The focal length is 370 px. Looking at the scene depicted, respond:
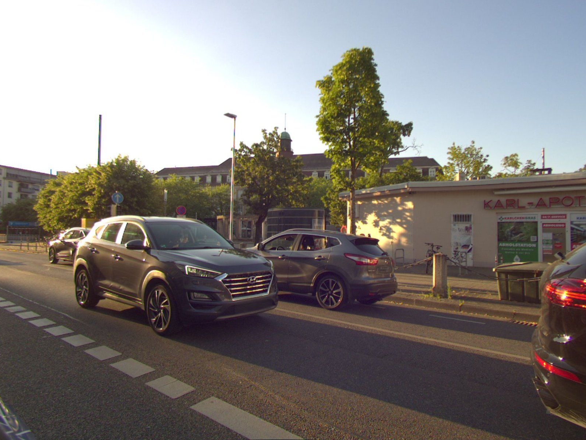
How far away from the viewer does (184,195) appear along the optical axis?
75842mm

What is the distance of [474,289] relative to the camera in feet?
32.6

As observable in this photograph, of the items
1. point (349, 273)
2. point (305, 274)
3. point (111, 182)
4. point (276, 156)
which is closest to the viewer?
point (349, 273)

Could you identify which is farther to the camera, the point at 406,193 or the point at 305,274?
the point at 406,193

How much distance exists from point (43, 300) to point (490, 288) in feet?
36.1

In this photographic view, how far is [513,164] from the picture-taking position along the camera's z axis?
4007 cm

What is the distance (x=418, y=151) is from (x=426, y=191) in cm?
870

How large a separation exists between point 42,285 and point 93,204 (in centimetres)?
2072

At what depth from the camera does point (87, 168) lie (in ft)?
107

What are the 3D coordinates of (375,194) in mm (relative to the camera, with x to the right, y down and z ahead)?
(4587, -1391, 20359)

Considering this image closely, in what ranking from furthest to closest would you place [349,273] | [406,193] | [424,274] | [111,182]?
[111,182], [406,193], [424,274], [349,273]

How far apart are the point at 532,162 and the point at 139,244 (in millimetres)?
43122

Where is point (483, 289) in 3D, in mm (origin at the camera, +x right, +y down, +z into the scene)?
(5186, 1842, 10092)

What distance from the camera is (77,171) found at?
33737 mm

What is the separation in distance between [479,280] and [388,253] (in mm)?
6182

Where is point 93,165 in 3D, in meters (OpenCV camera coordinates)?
(-16.03, -4.23, 28.95)

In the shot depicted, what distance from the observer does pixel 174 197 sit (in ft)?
250

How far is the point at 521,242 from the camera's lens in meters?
16.6

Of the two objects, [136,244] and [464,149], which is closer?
[136,244]

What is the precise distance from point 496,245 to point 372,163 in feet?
30.2

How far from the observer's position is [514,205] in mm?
16604

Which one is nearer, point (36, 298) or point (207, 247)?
point (207, 247)

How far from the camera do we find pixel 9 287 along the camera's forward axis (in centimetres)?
903
